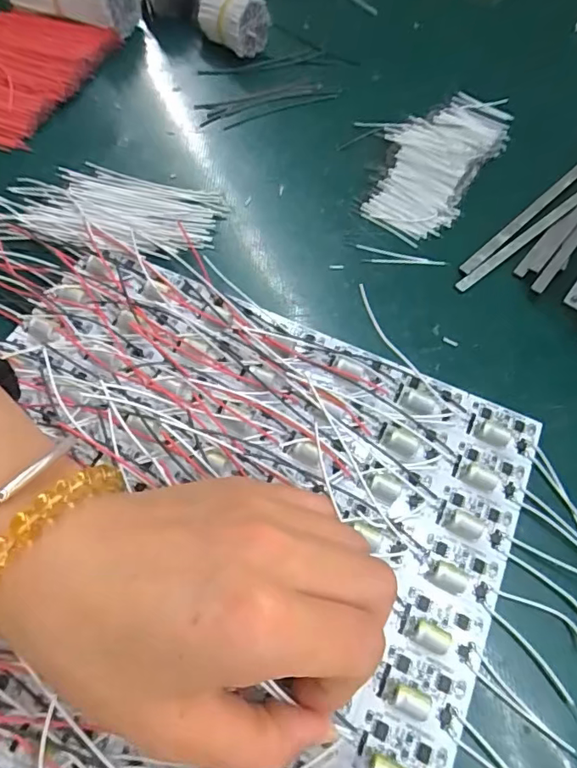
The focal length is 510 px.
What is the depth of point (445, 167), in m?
0.313
